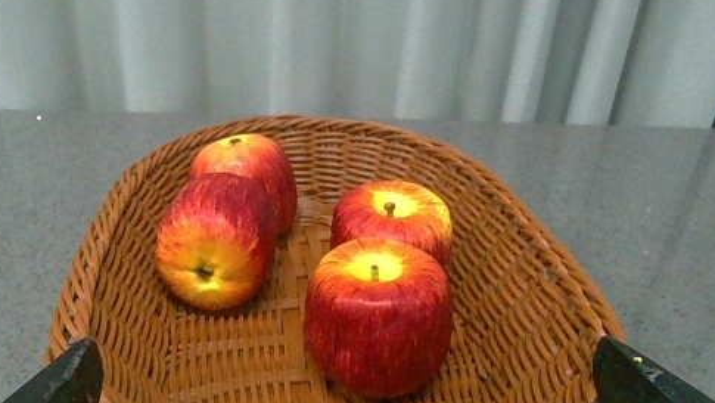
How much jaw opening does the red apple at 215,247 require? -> 6.3 centimetres
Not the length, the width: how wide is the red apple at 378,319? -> 6.4 centimetres
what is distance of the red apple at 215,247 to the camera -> 30.1 centimetres
